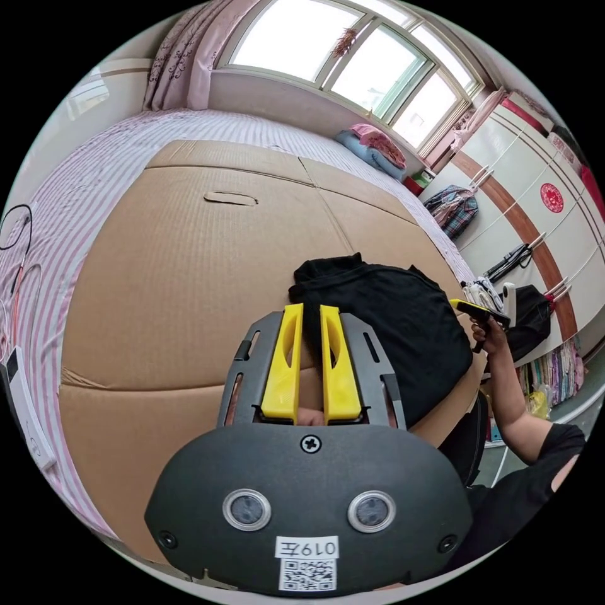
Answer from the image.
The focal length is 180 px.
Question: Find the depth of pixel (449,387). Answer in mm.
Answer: 574

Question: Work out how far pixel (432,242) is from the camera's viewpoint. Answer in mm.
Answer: 1527

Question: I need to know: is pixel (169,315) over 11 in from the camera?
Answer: Yes.

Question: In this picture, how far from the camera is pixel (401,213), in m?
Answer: 1.483

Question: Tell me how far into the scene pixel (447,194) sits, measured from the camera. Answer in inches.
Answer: 114.4

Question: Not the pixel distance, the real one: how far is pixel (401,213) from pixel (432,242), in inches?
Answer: 18.3

